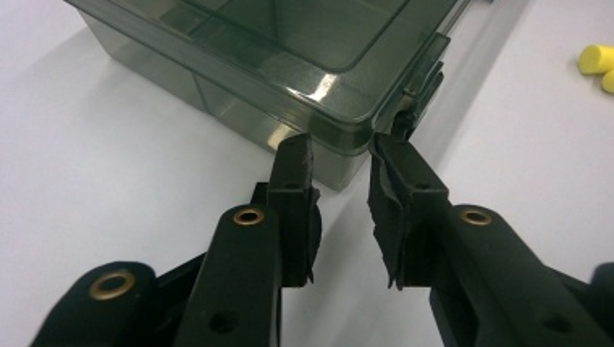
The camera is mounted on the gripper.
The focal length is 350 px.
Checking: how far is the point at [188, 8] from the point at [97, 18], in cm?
approx. 3.8 cm
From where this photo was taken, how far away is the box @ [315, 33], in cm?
approx. 11.0 cm
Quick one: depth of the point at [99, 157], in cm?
approx. 14.0 cm
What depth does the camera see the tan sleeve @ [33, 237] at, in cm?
not found
